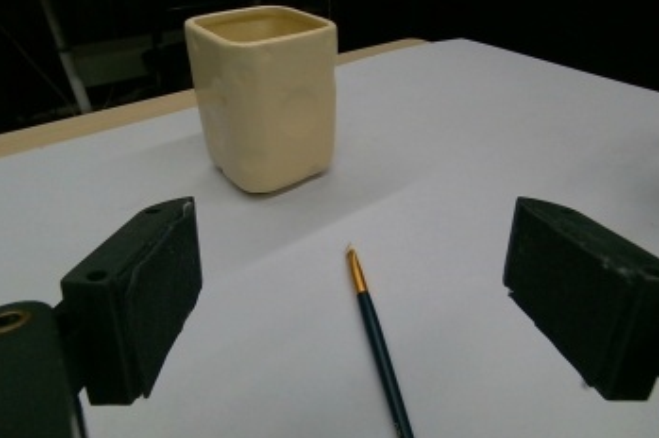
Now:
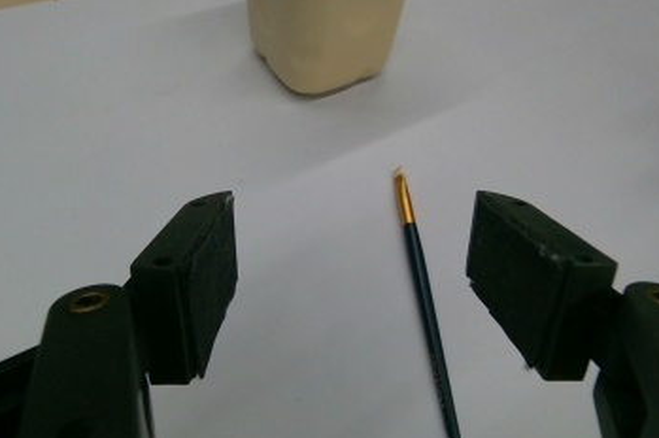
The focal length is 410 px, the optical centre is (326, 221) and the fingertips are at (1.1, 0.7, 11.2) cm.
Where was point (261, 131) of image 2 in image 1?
[217, 228]
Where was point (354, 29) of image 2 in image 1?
[293, 131]
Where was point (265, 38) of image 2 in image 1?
[218, 151]
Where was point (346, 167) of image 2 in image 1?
[298, 250]
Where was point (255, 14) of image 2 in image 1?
[208, 132]
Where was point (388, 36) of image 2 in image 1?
[327, 135]
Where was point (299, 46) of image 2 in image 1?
[245, 150]
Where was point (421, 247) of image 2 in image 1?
[376, 314]
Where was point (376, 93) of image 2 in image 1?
[326, 187]
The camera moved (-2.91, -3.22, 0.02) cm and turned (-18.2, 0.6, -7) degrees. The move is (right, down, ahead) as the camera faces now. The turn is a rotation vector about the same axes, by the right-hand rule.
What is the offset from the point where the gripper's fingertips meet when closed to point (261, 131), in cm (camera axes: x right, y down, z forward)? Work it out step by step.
In image 1: (217, 228)
Lens distortion: small
Corrected for the turn = (217, 228) rotated by (18.2, -0.6, 7) degrees = (215, 79)
Shift in y = 79 - 131 = -52 px
Pixels from centre = 79 - 221 = -142 px
Depth = (focal length * move down - pixels from centre * move ahead) / shift = (410 * (-3.22) - (-142) * 0.02) / (-52) = (-1320.2 - (-2.84)) / (-52) = -1317.36 / (-52) = 25.3 cm
Right of the camera = (x - centre x) * depth / focal length = (261 - 326) * 25.3 / 410 = -4.0 cm
Down from the camera = (y - centre y) * depth / focal length = (131 - 221) * 25.3 / 410 = -5.6 cm
From the fingertips = (right, down, depth) - fingertips = (-4.0, -5.6, 25.3) - (1.1, 0.7, 11.2) = (-5.1, -6.3, 14.1) cm
Between the fingers? no
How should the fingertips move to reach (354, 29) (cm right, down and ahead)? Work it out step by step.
In image 1: (293, 131)
Lens distortion: small
Corrected for the turn = (293, 131) rotated by (18.2, -0.6, 7) degrees = (305, -25)
Shift in y = -25 - 29 = -54 px
Pixels from centre = -25 - 221 = -246 px
Depth = (focal length * move down - pixels from centre * move ahead) / shift = (410 * (-3.22) - (-246) * 0.02) / (-54) = (-1320.2 - (-4.92)) / (-54) = -1315.28 / (-54) = 24.4 cm
Right of the camera = (x - centre x) * depth / focal length = (354 - 326) * 24.4 / 410 = 1.7 cm
Down from the camera = (y - centre y) * depth / focal length = (29 - 221) * 24.4 / 410 = -11.4 cm
From the fingertips = (right, down, depth) - fingertips = (1.7, -11.4, 24.4) - (1.1, 0.7, 11.2) = (0.6, -12.1, 13.2) cm
Between the fingers? no
